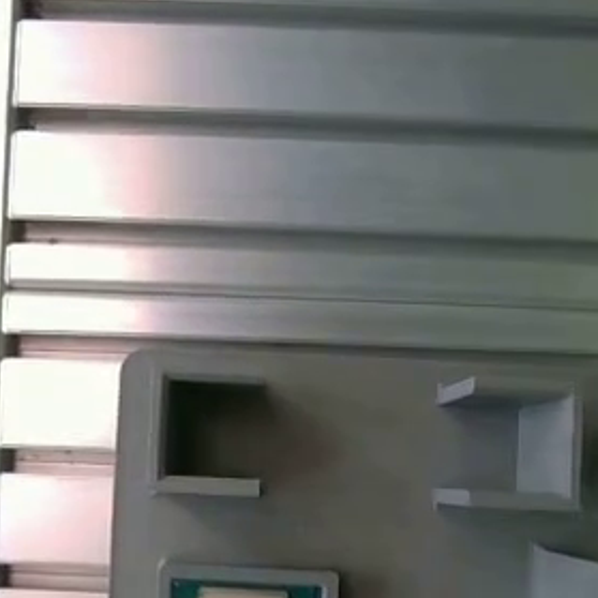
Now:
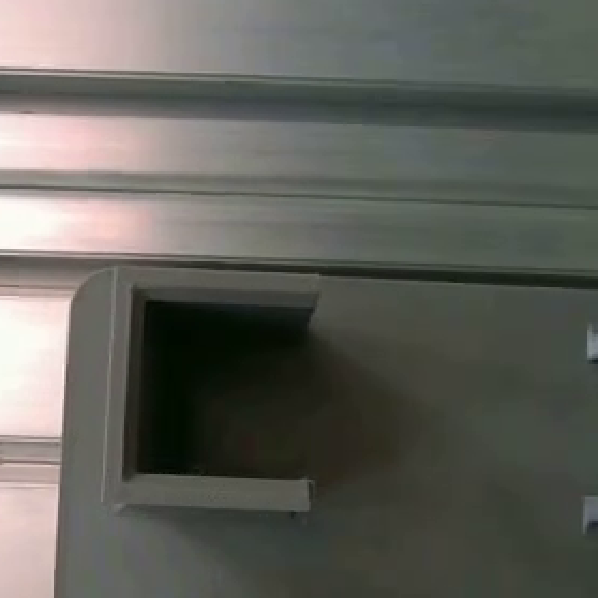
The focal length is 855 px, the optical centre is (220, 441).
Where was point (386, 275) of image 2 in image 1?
[316, 348]
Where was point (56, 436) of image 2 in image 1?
[110, 448]
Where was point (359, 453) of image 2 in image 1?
[296, 460]
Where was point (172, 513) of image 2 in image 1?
[181, 497]
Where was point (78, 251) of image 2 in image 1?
[122, 332]
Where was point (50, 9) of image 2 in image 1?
[104, 179]
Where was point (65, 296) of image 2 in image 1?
[114, 360]
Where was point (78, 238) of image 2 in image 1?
[121, 323]
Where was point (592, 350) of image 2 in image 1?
[440, 398]
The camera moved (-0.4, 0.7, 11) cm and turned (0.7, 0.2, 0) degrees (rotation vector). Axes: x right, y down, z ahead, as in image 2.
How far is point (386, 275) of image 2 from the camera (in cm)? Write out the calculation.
In image 1: (316, 348)
Lens distortion: small
With the camera's turn undone = (316, 348) rotated by (-0.7, -0.2, 0) degrees = (313, 359)
Disparity in y = 359 - 275 = 84 px
Pixels from centre = 359 - 441 = -82 px
Depth = (focal length * move down - pixels from centre * move ahead) / disparity = (855 * 0.7 - (-82) * 11) / 84 = (598.5 - (-902)) / 84 = 1500.5 / 84 = 17.9 cm
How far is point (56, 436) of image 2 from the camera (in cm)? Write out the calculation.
In image 1: (110, 448)
Lens distortion: small
With the camera's turn undone = (110, 448) rotated by (-0.7, -0.2, 0) degrees = (107, 458)
Disparity in x = 107 - 56 = 51 px
Pixels from centre = 107 - 220 = -113 px
Depth = (focal length * move right - pixels from centre * move ahead) / disparity = (855 * (-0.4) - (-113) * 11) / 51 = (-342 - (-1243)) / 51 = 901 / 51 = 17.7 cm
